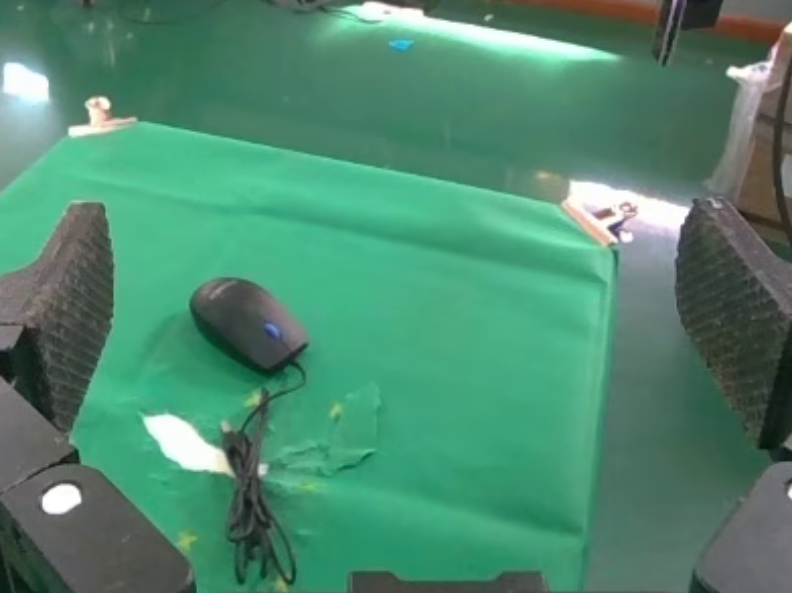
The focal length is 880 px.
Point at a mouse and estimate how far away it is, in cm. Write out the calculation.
Position in the image: (250, 322)
Opposite edges: (221, 350), (274, 297)
Size in pixels = sqrt((274 - 221)^2 + (350 - 297)^2) = 75 px
Physical size ≈ 5.8 cm
Distance from the camera = focal length * physical size / size in pixels = 880 * 5.8 / 75 = 68.1 cm
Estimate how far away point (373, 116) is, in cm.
228.1
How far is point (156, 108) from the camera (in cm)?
224.6
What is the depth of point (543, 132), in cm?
226.1
